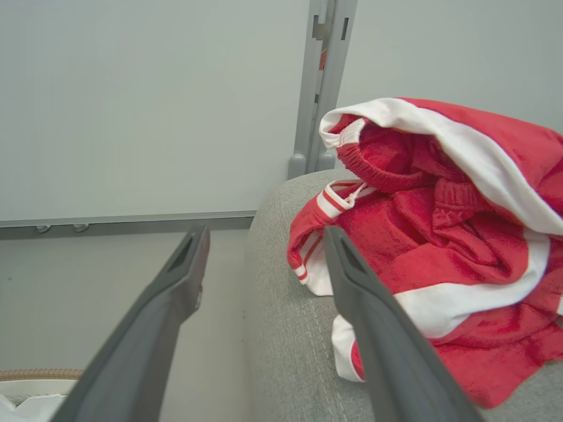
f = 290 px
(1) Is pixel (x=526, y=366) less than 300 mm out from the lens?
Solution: yes
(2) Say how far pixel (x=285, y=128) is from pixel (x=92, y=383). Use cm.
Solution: Somewhere around 59.2 cm.
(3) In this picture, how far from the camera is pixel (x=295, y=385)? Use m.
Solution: Looks like 0.212 m.
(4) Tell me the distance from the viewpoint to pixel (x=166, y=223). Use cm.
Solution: I'd say 76.4 cm.
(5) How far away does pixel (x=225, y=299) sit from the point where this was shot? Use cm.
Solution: Roughly 59.7 cm from the viewpoint.
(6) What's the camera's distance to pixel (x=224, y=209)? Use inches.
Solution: About 27.6 in from the camera.
